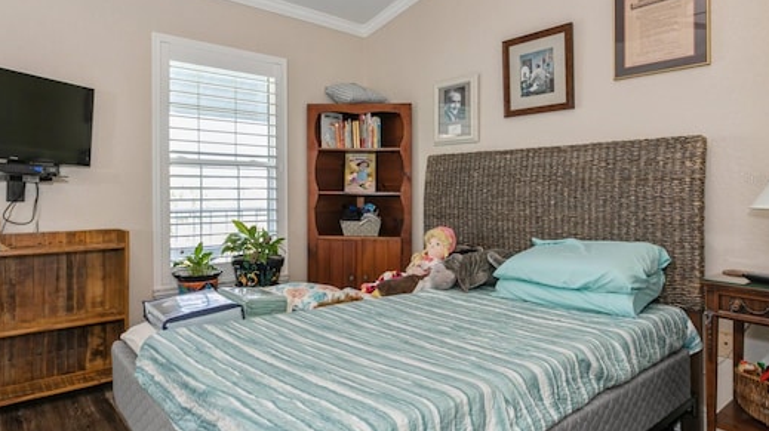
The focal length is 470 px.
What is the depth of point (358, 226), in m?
3.699
